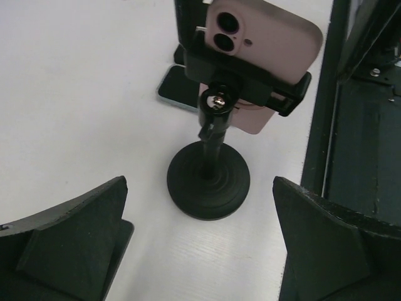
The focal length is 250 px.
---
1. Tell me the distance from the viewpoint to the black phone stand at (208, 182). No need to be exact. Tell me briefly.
Close to 32 centimetres.
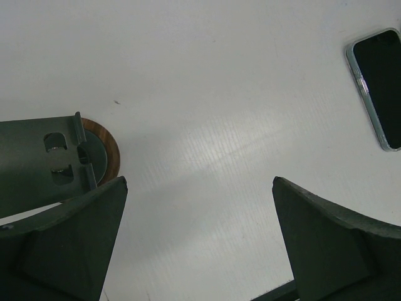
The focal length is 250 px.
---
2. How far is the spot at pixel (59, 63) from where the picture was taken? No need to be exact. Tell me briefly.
Approximately 27 centimetres.
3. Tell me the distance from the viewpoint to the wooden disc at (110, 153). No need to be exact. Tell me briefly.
Roughly 27 centimetres from the viewpoint.
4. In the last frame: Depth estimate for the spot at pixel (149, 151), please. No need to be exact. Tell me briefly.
Roughly 28 centimetres.
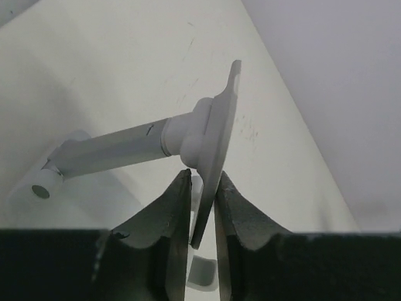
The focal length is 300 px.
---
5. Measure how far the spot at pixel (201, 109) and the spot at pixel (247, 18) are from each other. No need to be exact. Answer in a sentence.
I get 44 centimetres.
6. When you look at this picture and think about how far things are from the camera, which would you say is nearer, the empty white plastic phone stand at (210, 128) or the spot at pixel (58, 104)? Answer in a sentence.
The closer one is the empty white plastic phone stand at (210, 128).
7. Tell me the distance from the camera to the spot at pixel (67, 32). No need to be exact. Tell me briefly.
Roughly 20 centimetres.
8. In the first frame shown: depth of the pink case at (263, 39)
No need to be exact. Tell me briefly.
16 centimetres.
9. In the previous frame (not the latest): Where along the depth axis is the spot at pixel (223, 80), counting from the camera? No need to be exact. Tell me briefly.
Roughly 29 centimetres from the viewpoint.
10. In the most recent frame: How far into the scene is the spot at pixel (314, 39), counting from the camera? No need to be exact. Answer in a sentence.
The depth is 54 centimetres.
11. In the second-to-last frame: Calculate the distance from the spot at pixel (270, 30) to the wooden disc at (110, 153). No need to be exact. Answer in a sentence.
That's roughly 24 centimetres.
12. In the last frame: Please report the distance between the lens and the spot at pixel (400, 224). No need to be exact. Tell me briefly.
Approximately 90 centimetres.
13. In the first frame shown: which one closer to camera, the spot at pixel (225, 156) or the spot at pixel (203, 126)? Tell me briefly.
the spot at pixel (203, 126)
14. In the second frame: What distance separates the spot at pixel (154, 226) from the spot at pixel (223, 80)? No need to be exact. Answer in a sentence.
It comes to 19 centimetres.
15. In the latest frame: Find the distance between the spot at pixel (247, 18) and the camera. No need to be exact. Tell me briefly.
About 51 centimetres from the camera.
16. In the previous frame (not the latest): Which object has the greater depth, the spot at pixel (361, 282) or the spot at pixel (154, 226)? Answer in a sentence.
The spot at pixel (154, 226) is the more distant one.
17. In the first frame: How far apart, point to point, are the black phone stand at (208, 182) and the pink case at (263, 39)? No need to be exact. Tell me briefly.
Around 20 centimetres, point to point.
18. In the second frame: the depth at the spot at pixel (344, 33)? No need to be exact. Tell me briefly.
Around 32 centimetres.
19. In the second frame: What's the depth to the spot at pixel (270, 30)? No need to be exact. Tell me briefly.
Close to 30 centimetres.
